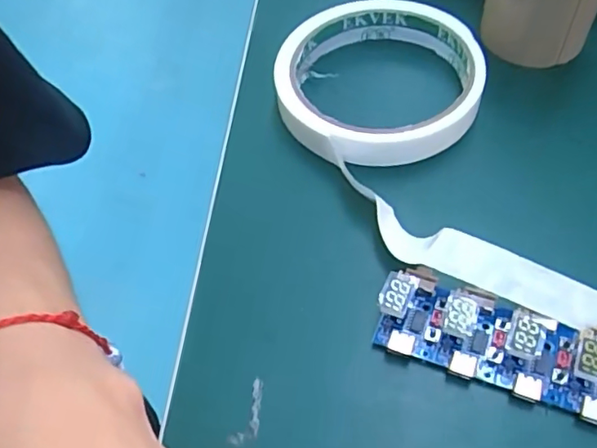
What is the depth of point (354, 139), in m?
0.244
